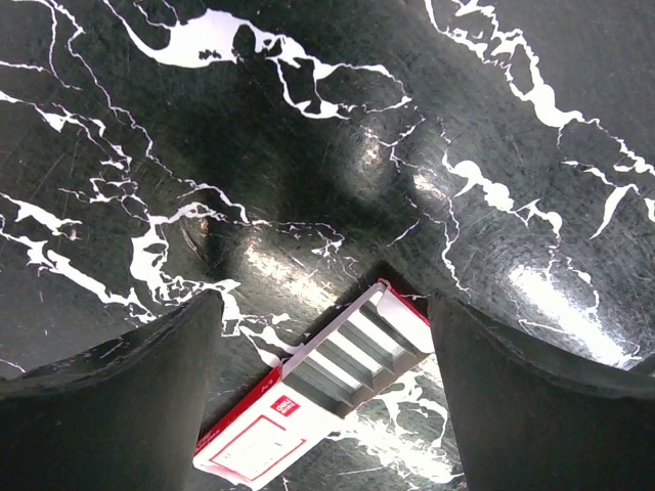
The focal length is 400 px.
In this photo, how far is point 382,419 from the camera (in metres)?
0.199

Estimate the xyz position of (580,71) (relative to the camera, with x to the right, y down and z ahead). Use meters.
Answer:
(0.083, -0.060, 0.132)

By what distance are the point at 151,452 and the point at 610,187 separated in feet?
0.571

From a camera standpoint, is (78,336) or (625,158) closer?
(625,158)

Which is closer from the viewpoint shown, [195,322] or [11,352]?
[195,322]

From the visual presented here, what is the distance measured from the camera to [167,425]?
9.7 cm

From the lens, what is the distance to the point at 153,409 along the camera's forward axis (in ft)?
0.294

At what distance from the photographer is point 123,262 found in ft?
0.505

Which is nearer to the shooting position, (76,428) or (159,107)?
(76,428)

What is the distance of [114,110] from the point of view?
13.0 cm

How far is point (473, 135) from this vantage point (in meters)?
0.140

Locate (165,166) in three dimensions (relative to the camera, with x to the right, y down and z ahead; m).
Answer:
(-0.058, -0.029, 0.139)

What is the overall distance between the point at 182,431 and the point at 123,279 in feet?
0.247

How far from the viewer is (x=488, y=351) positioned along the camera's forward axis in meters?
0.093

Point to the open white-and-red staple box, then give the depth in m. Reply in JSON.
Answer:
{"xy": [317, 395], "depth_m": 0.178}

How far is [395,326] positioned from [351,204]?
5.4 centimetres

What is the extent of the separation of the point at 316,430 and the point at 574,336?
0.126 m

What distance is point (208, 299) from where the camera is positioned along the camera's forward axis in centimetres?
13.2
